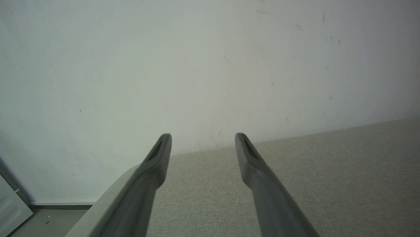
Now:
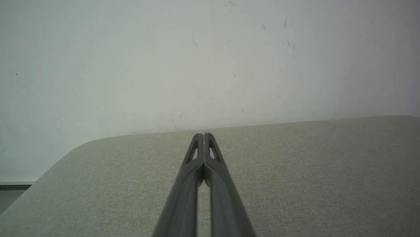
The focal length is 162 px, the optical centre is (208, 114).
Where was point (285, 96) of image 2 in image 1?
[338, 98]
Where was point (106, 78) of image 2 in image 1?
[149, 104]
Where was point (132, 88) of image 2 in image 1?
[172, 110]
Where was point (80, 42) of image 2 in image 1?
[125, 75]
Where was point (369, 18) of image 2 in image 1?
out of view
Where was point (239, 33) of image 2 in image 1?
[271, 39]
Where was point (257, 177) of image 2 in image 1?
[317, 199]
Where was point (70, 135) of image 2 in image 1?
[123, 158]
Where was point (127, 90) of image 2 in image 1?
[167, 113]
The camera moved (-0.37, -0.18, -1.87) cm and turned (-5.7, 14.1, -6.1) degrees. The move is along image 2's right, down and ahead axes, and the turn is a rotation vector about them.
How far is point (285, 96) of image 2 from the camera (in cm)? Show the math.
Match in image 1: (338, 98)
Lens distortion: small
Corrected for the turn = (338, 98) rotated by (5.7, -14.1, 6.1) degrees = (285, 95)
Parallax in y = 95 − 96 = -1 px, too small to triangulate
Depth by eye ≈ 51.8 cm
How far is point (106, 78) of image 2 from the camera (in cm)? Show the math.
Match in image 1: (149, 104)
Lens distortion: small
Corrected for the turn = (149, 104) rotated by (5.7, -14.1, 6.1) degrees = (100, 76)
Parallax in x = 100 − 106 = -6 px, too small to triangulate
Depth by eye ≈ 46.5 cm
